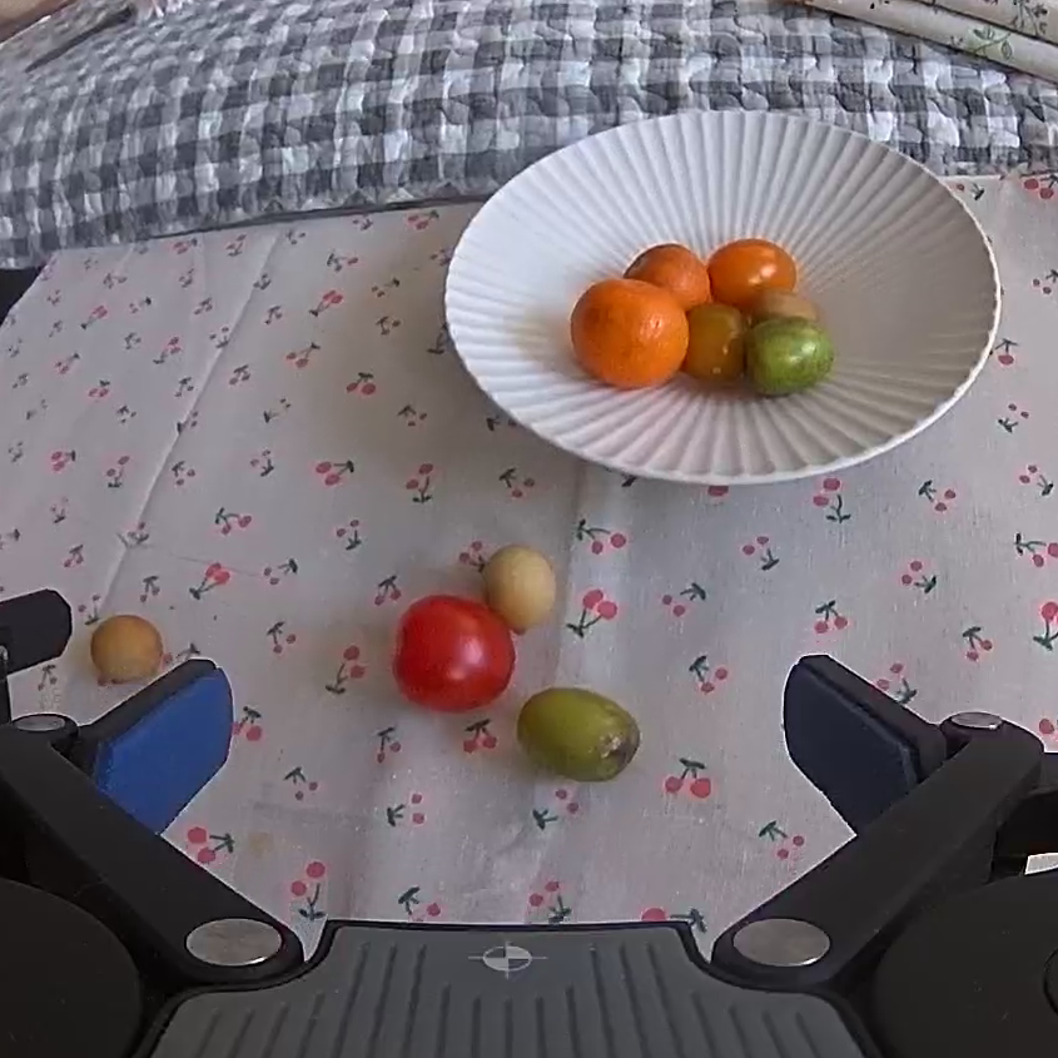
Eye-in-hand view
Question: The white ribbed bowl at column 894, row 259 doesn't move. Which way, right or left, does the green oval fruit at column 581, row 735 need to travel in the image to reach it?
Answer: right

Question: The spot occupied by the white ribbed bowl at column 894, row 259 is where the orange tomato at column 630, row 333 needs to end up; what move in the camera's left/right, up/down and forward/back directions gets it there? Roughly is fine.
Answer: right by 11 cm; up by 4 cm; forward by 3 cm

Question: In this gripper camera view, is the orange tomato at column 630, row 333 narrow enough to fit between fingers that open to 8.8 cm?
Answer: yes

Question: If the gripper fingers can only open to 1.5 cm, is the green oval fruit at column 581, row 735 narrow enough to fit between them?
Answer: no

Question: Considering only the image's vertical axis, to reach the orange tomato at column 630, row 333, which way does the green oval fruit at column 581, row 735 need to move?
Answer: up

